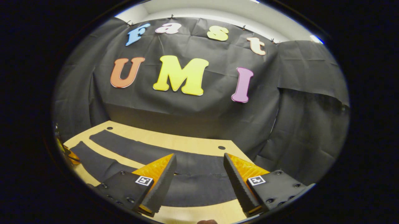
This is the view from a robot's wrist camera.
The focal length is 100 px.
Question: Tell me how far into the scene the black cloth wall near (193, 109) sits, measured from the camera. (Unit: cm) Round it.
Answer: Roughly 72 centimeters from the viewpoint.

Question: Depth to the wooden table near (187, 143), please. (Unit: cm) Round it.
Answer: Roughly 68 centimeters.

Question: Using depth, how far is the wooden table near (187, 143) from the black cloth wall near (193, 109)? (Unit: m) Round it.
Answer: I get 0.28 meters.

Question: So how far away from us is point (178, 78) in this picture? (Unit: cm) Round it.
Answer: 66 centimeters, roughly.

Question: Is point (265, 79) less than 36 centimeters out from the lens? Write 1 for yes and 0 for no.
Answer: 0

